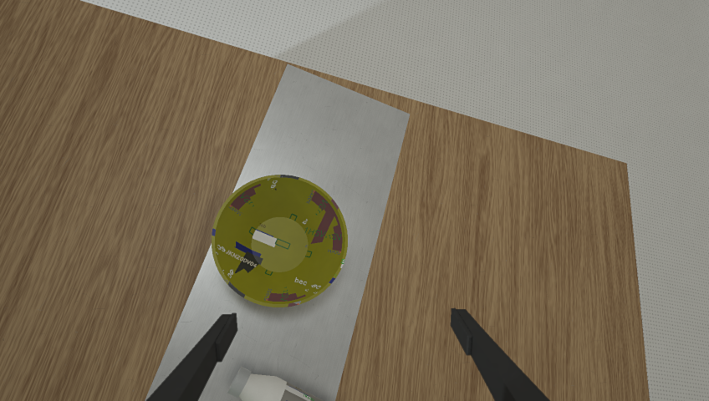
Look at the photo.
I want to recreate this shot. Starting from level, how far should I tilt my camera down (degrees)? 68°
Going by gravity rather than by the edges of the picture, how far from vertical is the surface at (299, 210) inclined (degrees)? 42°
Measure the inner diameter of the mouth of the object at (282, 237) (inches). 6.1 in
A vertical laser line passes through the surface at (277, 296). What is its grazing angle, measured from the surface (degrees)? 39°
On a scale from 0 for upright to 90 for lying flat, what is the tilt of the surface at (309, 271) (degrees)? 42°
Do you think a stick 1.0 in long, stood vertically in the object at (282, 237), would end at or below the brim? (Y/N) Y
